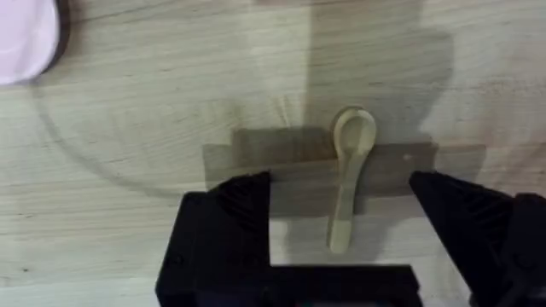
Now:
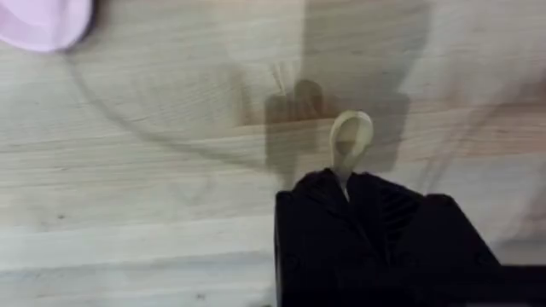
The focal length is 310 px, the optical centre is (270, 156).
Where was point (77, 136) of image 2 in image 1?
[44, 179]
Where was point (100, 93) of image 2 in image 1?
[71, 130]
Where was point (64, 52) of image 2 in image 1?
[28, 84]
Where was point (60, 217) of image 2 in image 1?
[25, 270]
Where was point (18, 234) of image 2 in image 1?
out of view
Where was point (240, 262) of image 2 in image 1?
out of view
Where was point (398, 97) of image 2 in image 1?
[424, 135]
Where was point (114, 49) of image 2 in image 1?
[88, 79]
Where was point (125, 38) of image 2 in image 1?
[101, 67]
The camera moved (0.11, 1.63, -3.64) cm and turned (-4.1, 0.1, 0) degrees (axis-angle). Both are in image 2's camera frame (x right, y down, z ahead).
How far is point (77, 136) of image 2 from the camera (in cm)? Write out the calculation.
Match in image 1: (44, 179)
Lens distortion: small
Without the rotation = (44, 179) rotated by (4.1, -0.1, 0) degrees = (44, 157)
Disparity in x = 44 − 77 = -33 px
Pixels from centre = 44 − 270 = -226 px
Depth = (focal length × move right − pixels from centre × move ahead) ÷ disparity = (310 × 0.11 − (-226) × (-3.64)) ÷ (-33) = (34.1 − 822.64) ÷ (-33) = -788.54 ÷ (-33) = 23.9 cm
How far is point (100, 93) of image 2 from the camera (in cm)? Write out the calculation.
Match in image 1: (71, 130)
Lens distortion: small
Without the rotation = (71, 130) rotated by (4.1, -0.1, 0) degrees = (69, 107)
Disparity in x = 69 − 100 = -31 px
Pixels from centre = 69 − 270 = -201 px
Depth = (focal length × move right − pixels from centre × move ahead) ÷ disparity = (310 × 0.11 − (-201) × (-3.64)) ÷ (-31) = (34.1 − 731.64) ÷ (-31) = -697.54 ÷ (-31) = 22.5 cm
